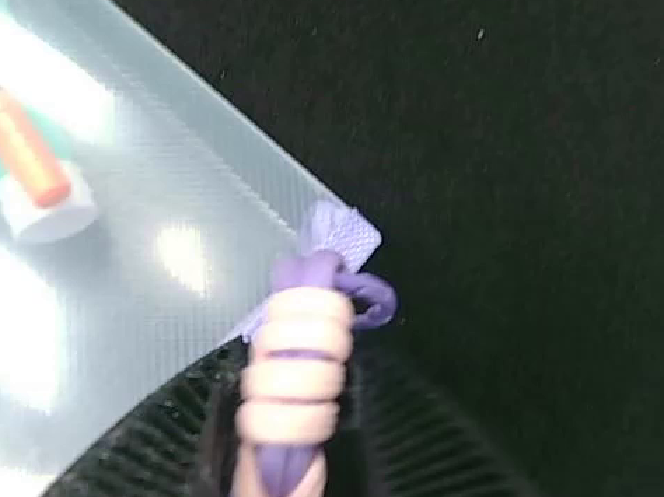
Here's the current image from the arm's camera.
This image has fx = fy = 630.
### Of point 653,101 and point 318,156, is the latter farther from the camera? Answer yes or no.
no

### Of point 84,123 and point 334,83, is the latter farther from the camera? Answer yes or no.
yes

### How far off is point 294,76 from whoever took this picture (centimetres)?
21.2 cm

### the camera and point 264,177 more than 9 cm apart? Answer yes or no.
yes

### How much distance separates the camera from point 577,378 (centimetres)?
21.1 cm

